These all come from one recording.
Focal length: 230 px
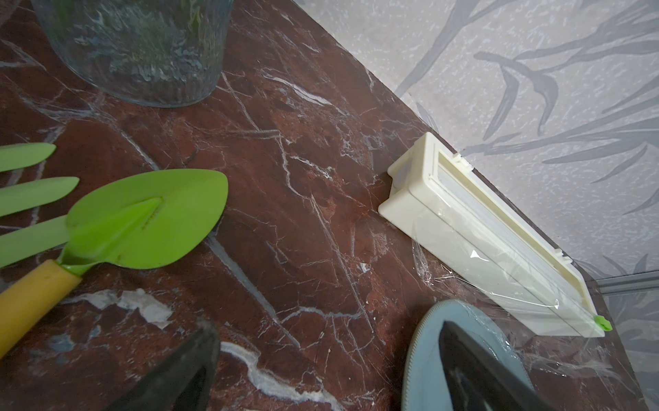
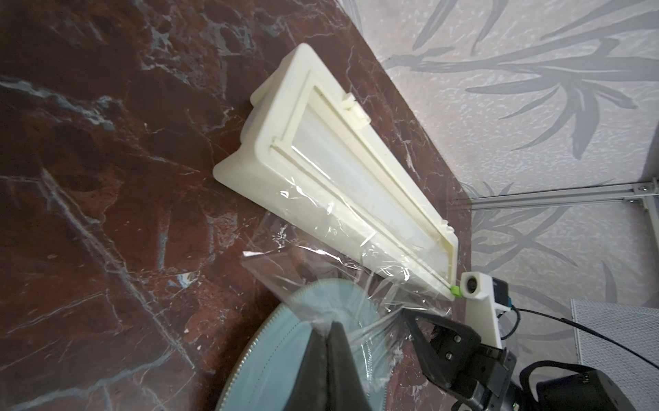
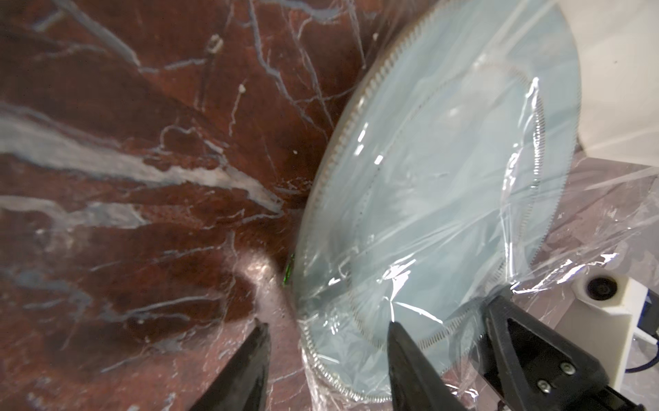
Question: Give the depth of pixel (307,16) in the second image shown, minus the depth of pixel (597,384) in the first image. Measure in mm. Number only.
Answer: -133

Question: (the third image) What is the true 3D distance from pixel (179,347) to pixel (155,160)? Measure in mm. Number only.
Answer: 70

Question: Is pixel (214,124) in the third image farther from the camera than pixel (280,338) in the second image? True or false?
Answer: False

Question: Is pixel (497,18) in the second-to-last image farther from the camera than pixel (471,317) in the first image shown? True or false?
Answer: True

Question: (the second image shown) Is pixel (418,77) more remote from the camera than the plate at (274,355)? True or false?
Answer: True

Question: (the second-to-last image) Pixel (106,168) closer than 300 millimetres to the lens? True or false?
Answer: True

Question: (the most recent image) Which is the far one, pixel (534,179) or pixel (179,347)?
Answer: pixel (534,179)

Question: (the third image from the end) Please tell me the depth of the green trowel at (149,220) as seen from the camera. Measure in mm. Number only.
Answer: 142

